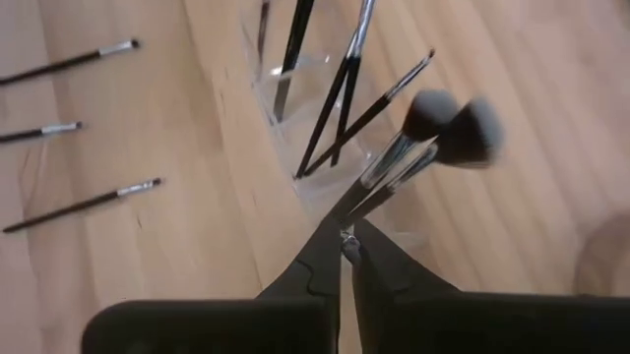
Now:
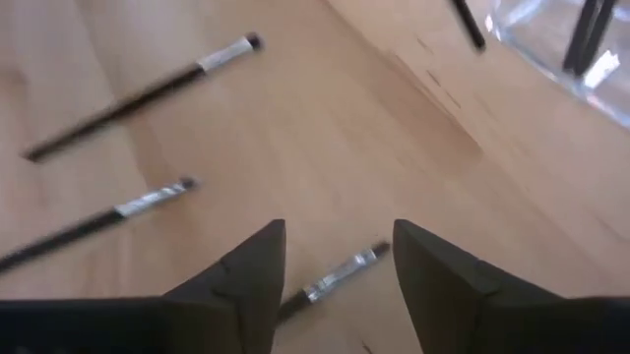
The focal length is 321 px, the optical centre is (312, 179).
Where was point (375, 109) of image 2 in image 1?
[184, 108]
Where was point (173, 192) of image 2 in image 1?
[71, 127]
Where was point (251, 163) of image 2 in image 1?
[114, 122]
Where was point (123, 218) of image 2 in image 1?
[41, 134]
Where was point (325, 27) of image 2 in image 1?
[180, 42]
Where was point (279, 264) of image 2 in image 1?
on the gripper
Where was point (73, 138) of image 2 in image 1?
[21, 77]
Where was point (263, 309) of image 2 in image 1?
on the gripper
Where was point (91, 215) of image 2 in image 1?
[28, 128]
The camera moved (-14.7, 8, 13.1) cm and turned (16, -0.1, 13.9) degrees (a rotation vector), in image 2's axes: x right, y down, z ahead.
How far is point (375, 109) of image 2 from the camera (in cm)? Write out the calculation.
Match in image 1: (184, 108)
Lens distortion: small
Corrected for the turn = (184, 108) rotated by (-16, 0.1, -13.9) degrees = (183, 230)
Parallax in x = 183 − 375 = -192 px
Pixels from centre = 183 − 312 = -129 px
Depth = (focal length × move right − pixels from centre × move ahead) ÷ parallax = (321 × (-14.7) − (-129) × 13.1) ÷ (-192) = (-4718.7 − (-1689.9)) ÷ (-192) = -3028.8 ÷ (-192) = 15.8 cm
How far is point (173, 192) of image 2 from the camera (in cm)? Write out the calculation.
Match in image 1: (71, 127)
Lens distortion: small
Corrected for the turn = (71, 127) rotated by (-16, 0.1, -13.9) degrees = (73, 277)
Parallax in x = 73 − 173 = -100 px
Pixels from centre = 73 − 312 = -239 px
Depth = (focal length × move right − pixels from centre × move ahead) ÷ parallax = (321 × (-14.7) − (-239) × 13.1) ÷ (-100) = (-4718.7 − (-3130.9)) ÷ (-100) = -1587.8 ÷ (-100) = 15.9 cm
